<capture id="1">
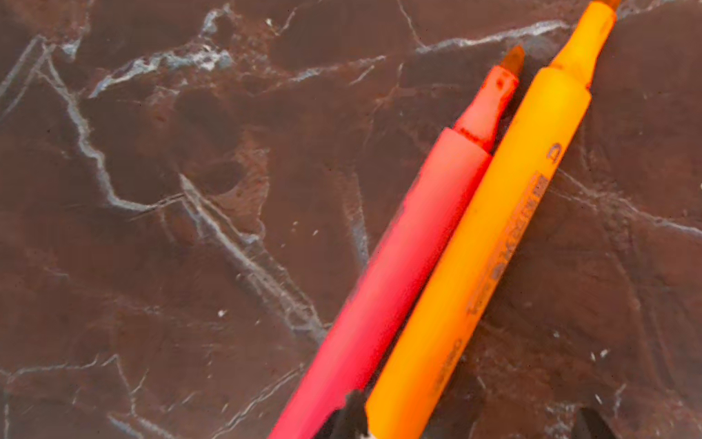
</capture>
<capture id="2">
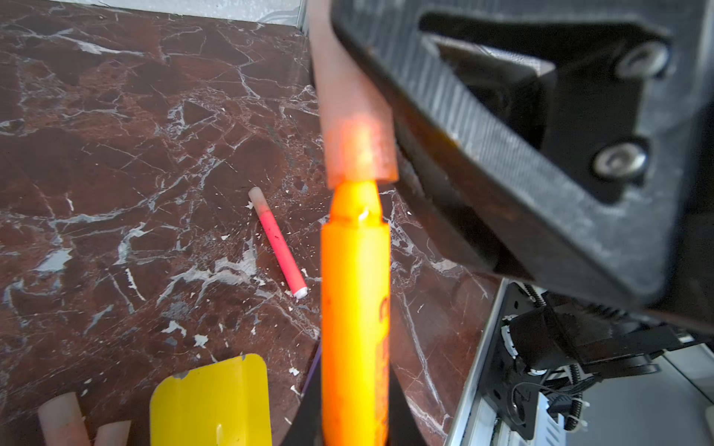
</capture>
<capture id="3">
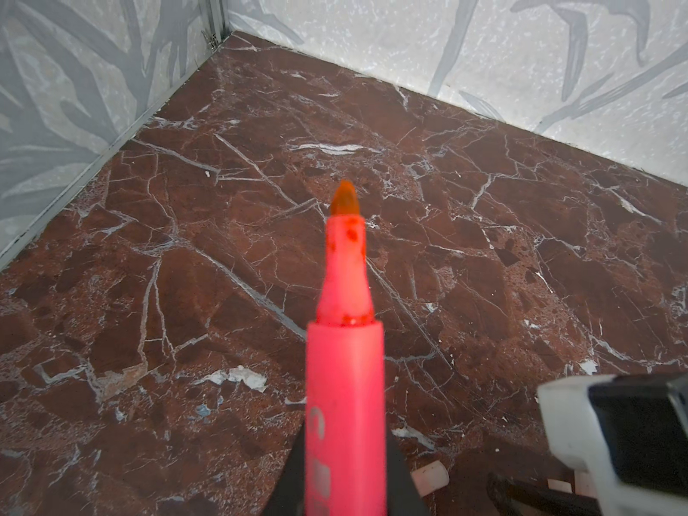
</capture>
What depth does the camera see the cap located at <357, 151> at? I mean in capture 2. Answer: 5.1 centimeters.
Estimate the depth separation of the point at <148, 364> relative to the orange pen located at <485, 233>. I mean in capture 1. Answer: Around 5.9 centimeters deeper.
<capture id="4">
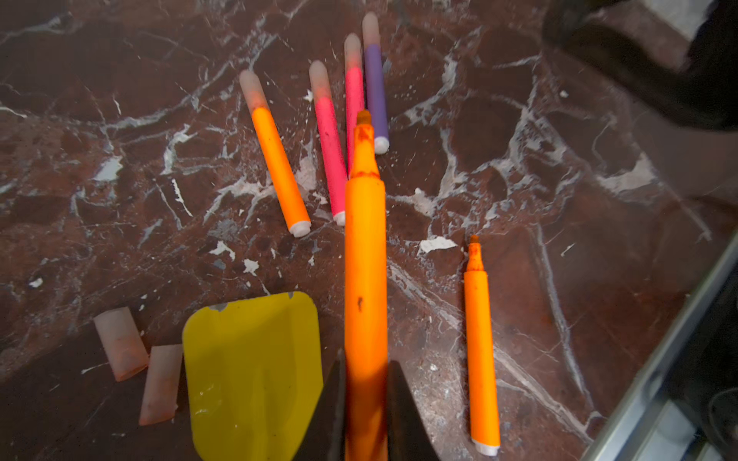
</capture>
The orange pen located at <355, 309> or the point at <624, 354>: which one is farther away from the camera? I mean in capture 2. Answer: My answer is the point at <624, 354>.
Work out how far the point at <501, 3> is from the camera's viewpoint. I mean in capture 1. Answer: That's 12.1 centimeters.
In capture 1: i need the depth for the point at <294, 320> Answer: I'd say 14.6 centimeters.
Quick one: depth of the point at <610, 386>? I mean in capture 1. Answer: Around 10.7 centimeters.
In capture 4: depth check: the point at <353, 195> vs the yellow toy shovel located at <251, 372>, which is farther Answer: It's the yellow toy shovel located at <251, 372>.
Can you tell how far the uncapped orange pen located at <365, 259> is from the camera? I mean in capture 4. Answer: Estimated at 8.2 centimeters.
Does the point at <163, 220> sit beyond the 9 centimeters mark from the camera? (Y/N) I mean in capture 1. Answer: Y
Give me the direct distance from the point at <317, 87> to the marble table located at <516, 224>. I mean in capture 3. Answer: The distance is about 34.2 centimeters.
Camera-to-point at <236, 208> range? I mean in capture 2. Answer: Around 28.8 centimeters.
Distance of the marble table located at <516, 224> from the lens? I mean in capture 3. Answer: 37.9 centimeters from the camera.
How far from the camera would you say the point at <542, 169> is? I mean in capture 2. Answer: Roughly 4.8 centimeters from the viewpoint.
